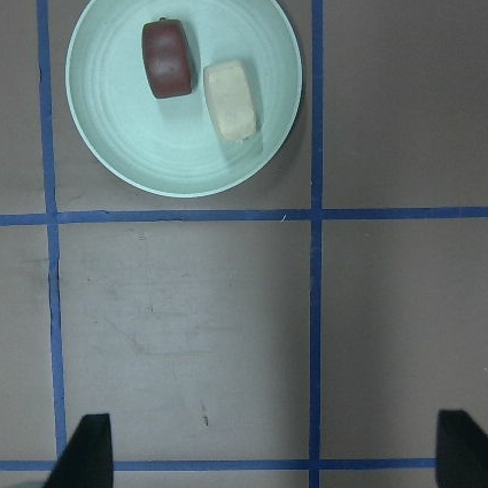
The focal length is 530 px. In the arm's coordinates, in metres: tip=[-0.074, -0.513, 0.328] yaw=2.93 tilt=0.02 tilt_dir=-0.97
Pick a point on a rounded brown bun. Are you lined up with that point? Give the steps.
Rounded brown bun: pixel (167, 59)
Going straight down, the gripper lands at: (249, 263)
Gap right in the image ≈ -0.066 m
Gap up in the image ≈ 0.175 m
Image right, in the arm's axes = (cos(yaw), sin(yaw)) = (cos(2.93), sin(2.93)) = (-0.978, 0.210)
Image up, in the arm's axes = (-sin(yaw), cos(yaw)) = (-0.210, -0.978)
Move = gap right · image right + gap up · image up = -0.066 · (-0.978, 0.210) + 0.175 · (-0.210, -0.978) = (0.028, -0.185) m
Target = tip + move = (-0.074, -0.513) + (0.028, -0.185) = (-0.046, -0.698) m
Length of the move = √(0.028² + (-0.185)²) = 0.187 m
Lined up (within 0.02 m)? 0.187 ≥ 0.02, so no
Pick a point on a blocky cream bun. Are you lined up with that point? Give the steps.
Blocky cream bun: pixel (232, 99)
Going straight down, the gripper lands at: (249, 263)
Gap right in the image ≈ -0.013 m
Gap up in the image ≈ 0.142 m
Image right, in the arm's axes = (cos(yaw), sin(yaw)) = (cos(2.93), sin(2.93)) = (-0.978, 0.210)
Image up, in the arm's axes = (-sin(yaw), cos(yaw)) = (-0.210, -0.978)
Move = gap right · image right + gap up · image up = -0.013 · (-0.978, 0.210) + 0.142 · (-0.210, -0.978) = (-0.017, -0.142) m
Target = tip + move = (-0.074, -0.513) + (-0.017, -0.142) = (-0.091, -0.655) m
Length of the move = √((-0.017)² + (-0.142)²) = 0.143 m
Lined up (within 0.02 m)? 0.143 ≥ 0.02, so no
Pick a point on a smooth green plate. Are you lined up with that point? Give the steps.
Smooth green plate: pixel (106, 129)
Going straight down, the gripper lands at: (249, 263)
Gap right in the image ≈ -0.126 m
Gap up in the image ≈ 0.123 m
Image right, in the arm's axes = (cos(yaw), sin(yaw)) = (cos(2.93), sin(2.93)) = (-0.978, 0.210)
Image up, in the arm's axes = (-sin(yaw), cos(yaw)) = (-0.210, -0.978)
Move = gap right · image right + gap up · image up = -0.126 · (-0.978, 0.210) + 0.123 · (-0.210, -0.978) = (0.097, -0.147) m
Target = tip + move = (-0.074, -0.513) + (0.097, -0.147) = (0.023, -0.660) m
Length of the move = √(0.097² + (-0.147)²) = 0.176 m
Lined up (within 0.02 m)? 0.176 ≥ 0.02, so no
